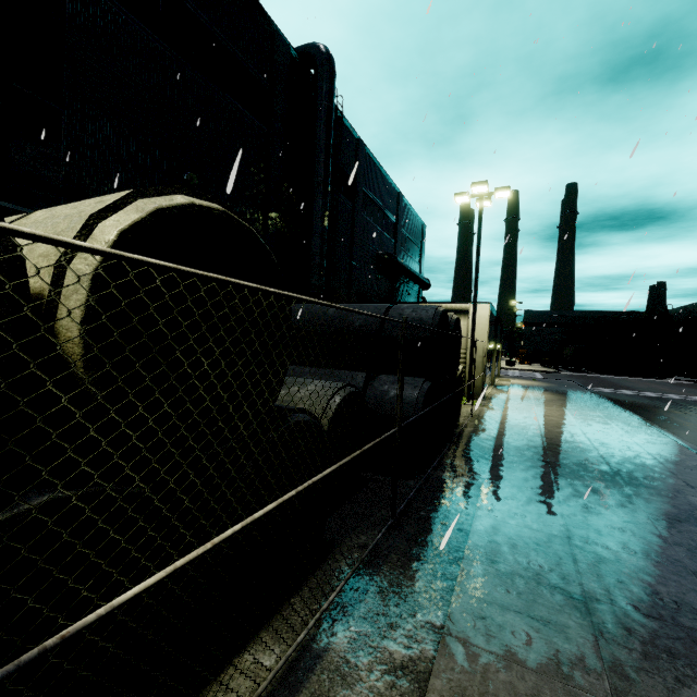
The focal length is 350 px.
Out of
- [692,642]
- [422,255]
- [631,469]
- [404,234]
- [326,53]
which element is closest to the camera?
[692,642]

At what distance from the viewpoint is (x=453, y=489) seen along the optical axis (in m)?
6.67

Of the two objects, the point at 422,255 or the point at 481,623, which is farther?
the point at 422,255

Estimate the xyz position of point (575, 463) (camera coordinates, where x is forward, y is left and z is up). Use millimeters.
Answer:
(8156, -5314, -2689)

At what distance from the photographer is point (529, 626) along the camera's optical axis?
325 cm

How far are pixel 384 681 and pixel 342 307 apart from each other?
3.16m

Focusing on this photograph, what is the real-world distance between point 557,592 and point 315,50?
20089 mm

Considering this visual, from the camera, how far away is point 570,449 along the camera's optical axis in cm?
934

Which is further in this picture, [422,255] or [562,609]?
[422,255]

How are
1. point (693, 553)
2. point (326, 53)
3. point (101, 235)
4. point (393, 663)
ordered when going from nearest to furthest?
point (101, 235), point (393, 663), point (693, 553), point (326, 53)

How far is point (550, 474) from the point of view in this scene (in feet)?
24.1

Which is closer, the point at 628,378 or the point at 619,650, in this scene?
the point at 619,650

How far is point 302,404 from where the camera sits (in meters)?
5.54

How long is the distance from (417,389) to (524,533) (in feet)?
10.3

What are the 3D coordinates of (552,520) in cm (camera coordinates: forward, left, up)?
(534, -313, -263)

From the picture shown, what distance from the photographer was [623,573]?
413 cm

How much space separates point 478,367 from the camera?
18.1 metres

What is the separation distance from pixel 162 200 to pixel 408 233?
31.9m

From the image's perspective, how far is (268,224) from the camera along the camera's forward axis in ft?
46.7

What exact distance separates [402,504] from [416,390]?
2.38 m

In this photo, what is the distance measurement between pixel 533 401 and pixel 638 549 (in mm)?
14307

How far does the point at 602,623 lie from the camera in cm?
334

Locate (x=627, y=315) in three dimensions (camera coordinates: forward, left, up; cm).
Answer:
(6406, -5135, 611)
